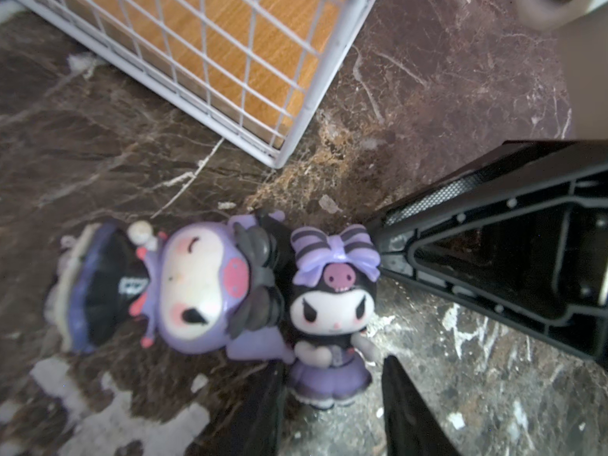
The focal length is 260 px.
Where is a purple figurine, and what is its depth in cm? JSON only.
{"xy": [333, 286], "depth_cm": 8.6}
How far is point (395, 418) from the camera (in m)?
0.08
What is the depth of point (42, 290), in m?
0.08
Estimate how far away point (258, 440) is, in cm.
6.0
